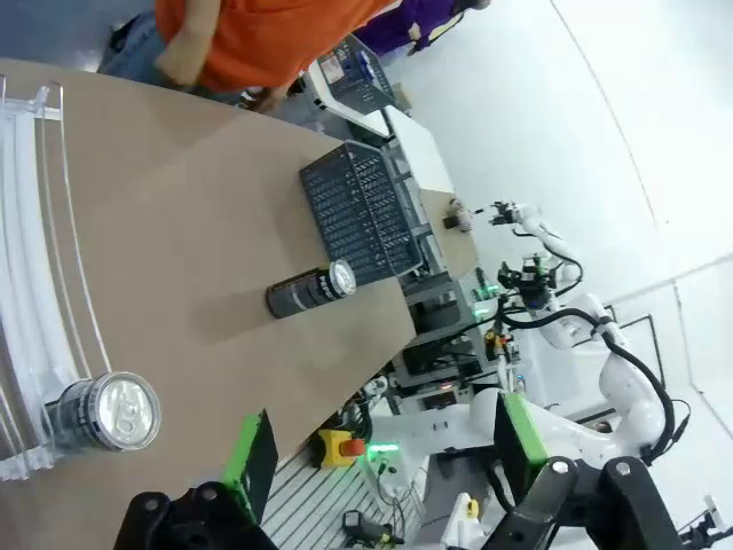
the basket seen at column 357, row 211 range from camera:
819 millimeters
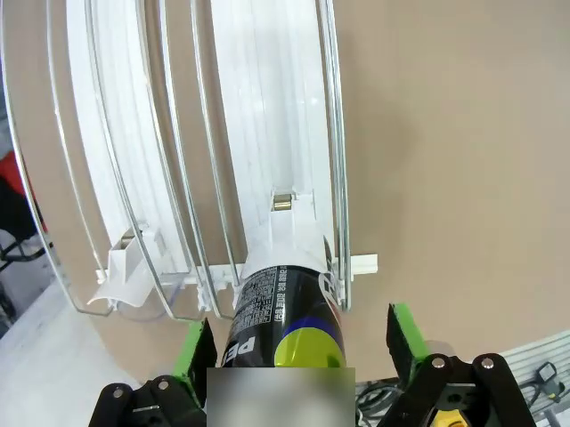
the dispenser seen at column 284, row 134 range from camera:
201 millimeters
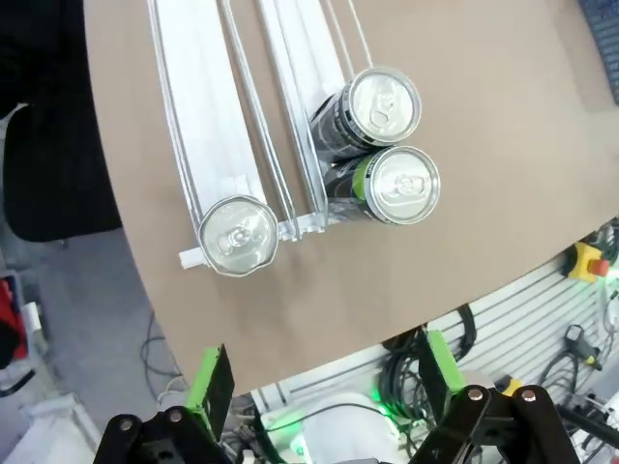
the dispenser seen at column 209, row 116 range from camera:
325 millimeters
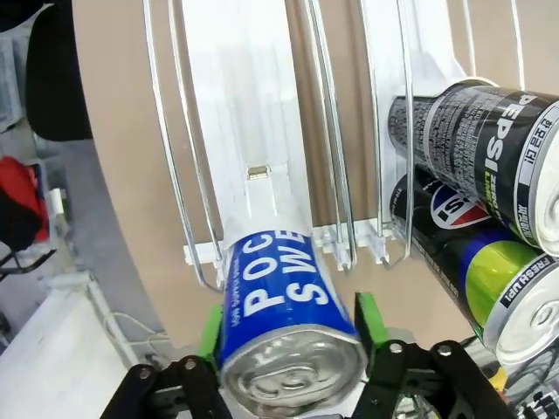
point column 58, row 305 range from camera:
1208 millimeters
